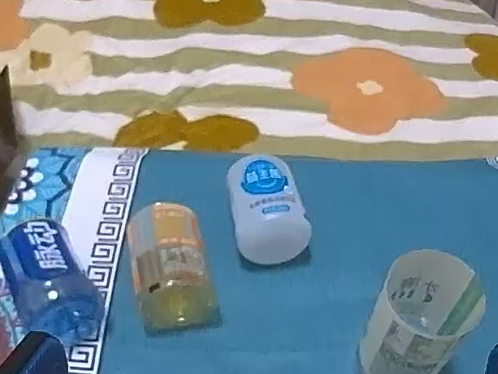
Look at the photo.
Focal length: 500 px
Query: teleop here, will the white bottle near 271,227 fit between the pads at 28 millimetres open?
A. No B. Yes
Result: A
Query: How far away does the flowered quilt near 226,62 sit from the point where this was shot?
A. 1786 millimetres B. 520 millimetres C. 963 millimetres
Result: C
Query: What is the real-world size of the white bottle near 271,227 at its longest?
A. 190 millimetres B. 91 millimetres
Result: B
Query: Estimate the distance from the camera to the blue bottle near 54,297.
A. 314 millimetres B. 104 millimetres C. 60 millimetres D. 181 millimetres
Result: A
